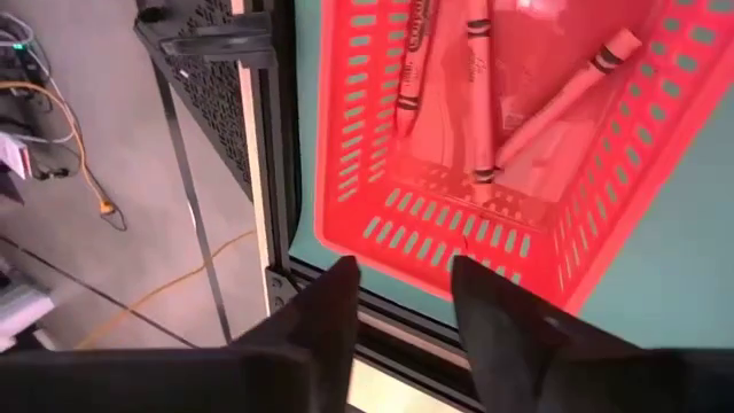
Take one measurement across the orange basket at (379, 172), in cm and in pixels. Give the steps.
Physical size ~ 12.3 cm
Opposite edges: (318, 157), (681, 157)
Apparent size = 681 - 318 = 363 px
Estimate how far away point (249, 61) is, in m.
0.20
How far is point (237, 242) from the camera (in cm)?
112.0
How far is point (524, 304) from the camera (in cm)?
7.4
